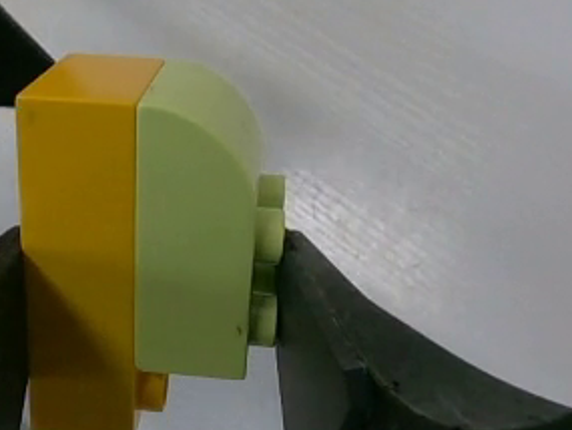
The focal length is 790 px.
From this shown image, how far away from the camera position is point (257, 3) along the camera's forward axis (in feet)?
1.201

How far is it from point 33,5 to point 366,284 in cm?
22.1

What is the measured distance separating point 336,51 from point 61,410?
0.249 meters

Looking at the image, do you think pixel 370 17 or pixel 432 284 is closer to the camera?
pixel 432 284

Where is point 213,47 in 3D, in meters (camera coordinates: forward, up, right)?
(0.366, 0.079, -0.034)

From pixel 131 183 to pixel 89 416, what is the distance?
4.6cm

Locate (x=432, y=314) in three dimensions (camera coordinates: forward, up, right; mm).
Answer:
(326, -39, 57)

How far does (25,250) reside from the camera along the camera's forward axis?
0.125 meters

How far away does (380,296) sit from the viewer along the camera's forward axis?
33.2 centimetres

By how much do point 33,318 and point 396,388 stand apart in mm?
73

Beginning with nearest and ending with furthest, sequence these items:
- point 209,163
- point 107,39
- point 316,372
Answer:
point 316,372 → point 209,163 → point 107,39

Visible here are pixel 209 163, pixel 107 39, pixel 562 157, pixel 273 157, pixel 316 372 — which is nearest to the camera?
pixel 316 372

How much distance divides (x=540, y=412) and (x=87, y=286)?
0.252ft

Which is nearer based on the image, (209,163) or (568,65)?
(209,163)

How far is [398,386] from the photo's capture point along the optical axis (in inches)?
3.15

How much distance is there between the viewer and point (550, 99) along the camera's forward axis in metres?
0.333

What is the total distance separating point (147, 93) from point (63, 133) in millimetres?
15

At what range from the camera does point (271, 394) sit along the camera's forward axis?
1.092ft

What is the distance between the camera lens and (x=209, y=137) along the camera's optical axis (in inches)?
4.68

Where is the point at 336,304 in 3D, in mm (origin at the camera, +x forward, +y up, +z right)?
(107, -12, 6)

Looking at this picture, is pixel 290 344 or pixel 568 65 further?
pixel 568 65

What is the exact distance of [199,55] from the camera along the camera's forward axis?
0.367m

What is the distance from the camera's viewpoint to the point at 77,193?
121 millimetres
